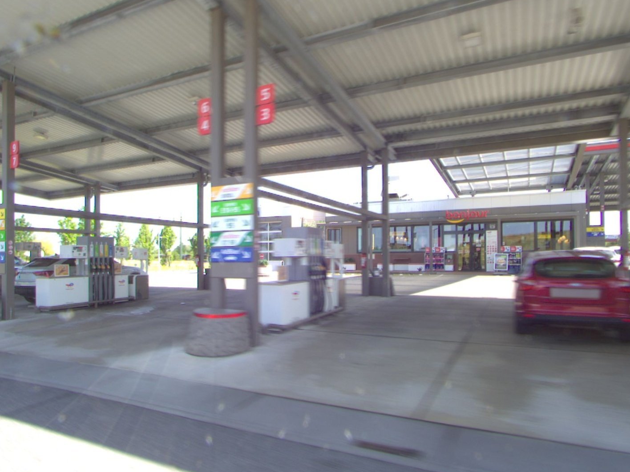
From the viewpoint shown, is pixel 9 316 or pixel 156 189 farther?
pixel 156 189

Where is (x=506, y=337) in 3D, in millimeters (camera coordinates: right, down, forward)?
(3348, 1710, 7862)

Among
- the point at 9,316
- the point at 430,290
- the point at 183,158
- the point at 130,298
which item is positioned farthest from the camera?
the point at 430,290

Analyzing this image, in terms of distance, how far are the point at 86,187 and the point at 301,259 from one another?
1594 cm

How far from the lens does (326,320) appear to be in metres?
9.83

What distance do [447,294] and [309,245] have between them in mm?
8128

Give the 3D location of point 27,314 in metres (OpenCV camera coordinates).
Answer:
(-7.39, 1.94, 10.71)

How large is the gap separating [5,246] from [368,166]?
35.1 ft

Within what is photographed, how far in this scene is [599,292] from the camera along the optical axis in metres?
7.16

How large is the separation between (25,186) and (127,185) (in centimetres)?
631

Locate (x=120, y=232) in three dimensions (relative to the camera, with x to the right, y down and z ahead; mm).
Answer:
(-21039, -427, 45973)

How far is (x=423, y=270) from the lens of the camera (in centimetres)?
2766

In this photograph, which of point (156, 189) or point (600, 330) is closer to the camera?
point (600, 330)

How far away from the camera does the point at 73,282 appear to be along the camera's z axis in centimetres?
1166

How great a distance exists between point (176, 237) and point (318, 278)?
44.8 meters

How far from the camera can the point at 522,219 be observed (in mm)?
26043

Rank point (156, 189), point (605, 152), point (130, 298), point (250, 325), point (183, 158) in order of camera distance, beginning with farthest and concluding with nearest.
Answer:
1. point (605, 152)
2. point (156, 189)
3. point (183, 158)
4. point (130, 298)
5. point (250, 325)

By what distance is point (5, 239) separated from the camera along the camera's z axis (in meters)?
9.99

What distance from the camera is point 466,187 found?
27.5m

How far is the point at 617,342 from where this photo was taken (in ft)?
24.6

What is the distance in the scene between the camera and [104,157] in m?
17.4

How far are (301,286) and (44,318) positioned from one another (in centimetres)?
639

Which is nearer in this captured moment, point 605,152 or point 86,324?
point 86,324
